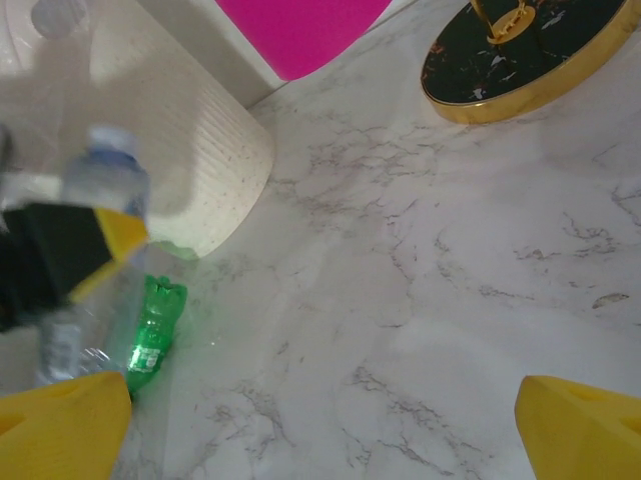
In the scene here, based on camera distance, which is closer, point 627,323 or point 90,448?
point 90,448

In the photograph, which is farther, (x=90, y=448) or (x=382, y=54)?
(x=382, y=54)

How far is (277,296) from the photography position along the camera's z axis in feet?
1.19

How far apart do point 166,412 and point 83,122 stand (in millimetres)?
292

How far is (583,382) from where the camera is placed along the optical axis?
0.568 ft

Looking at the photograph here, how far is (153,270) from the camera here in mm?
627

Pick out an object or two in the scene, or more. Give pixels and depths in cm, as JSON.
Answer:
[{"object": "green bottle", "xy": [152, 336], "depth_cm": 42.5}]

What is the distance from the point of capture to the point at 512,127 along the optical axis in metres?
0.27

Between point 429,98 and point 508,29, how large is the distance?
0.07 m

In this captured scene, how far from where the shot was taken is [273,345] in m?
0.33

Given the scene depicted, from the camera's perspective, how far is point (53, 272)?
22.0 cm

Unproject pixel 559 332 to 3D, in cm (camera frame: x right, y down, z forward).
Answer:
(11.6, 4.3, 18.9)

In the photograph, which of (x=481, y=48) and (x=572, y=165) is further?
(x=481, y=48)

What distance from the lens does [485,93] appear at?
0.916 feet

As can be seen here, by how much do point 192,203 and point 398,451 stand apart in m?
0.34

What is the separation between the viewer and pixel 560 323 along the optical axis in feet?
0.63

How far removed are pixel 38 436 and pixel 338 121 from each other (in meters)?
0.43

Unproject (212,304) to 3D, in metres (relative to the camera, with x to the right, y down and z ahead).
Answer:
(-0.119, 0.068, 0.437)
